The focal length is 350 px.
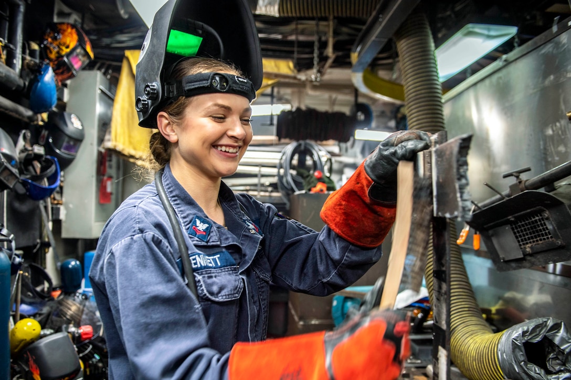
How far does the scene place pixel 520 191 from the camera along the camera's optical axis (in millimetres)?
1783

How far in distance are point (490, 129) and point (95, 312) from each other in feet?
11.7

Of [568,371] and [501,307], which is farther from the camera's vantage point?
[501,307]

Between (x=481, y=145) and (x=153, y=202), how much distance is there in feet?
8.47

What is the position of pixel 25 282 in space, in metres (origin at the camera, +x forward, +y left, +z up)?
(3.04, 2.25, -0.80)

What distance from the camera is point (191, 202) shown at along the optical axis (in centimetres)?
116

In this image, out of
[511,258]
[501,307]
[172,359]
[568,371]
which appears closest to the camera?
[172,359]

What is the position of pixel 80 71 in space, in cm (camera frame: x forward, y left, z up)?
(434, 254, 147)

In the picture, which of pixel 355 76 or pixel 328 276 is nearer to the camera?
pixel 328 276

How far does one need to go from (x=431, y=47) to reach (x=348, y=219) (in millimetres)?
1814

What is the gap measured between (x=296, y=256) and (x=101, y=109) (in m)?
4.02

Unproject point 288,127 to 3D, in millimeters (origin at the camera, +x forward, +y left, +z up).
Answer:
(5375, -44, 966)

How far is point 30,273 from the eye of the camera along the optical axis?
3.50 metres

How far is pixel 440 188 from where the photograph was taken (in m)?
0.95

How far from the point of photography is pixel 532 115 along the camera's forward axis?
216cm

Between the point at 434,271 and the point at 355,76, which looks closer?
the point at 434,271

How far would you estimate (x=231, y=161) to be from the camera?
121cm

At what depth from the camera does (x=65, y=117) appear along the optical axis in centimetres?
370

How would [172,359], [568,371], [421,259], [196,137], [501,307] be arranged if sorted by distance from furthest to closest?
[501,307] → [568,371] → [196,137] → [421,259] → [172,359]

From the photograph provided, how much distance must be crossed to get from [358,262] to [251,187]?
522cm

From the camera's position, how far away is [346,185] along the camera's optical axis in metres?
1.23

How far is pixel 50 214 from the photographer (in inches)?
154

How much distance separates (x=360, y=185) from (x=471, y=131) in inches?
87.0
